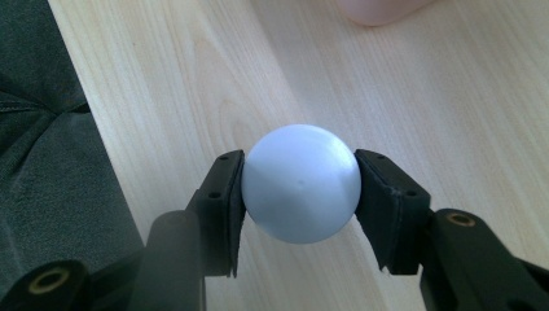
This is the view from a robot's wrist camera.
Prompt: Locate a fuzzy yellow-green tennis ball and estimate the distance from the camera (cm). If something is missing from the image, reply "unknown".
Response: unknown

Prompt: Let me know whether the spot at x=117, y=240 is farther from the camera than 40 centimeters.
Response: No.

